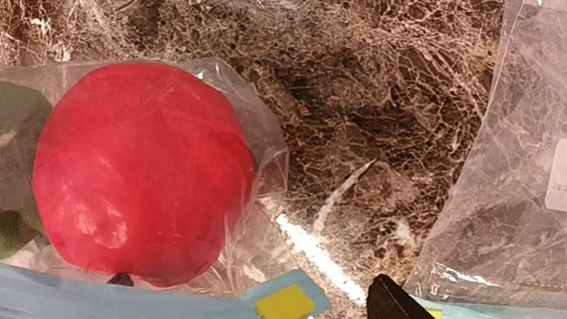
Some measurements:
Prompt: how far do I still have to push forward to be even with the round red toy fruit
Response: ~8mm

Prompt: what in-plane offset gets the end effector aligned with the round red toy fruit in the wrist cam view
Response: left 35mm and up 34mm

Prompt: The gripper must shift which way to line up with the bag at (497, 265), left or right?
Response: right

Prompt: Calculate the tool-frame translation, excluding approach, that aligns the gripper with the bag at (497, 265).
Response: right 121mm and down 31mm

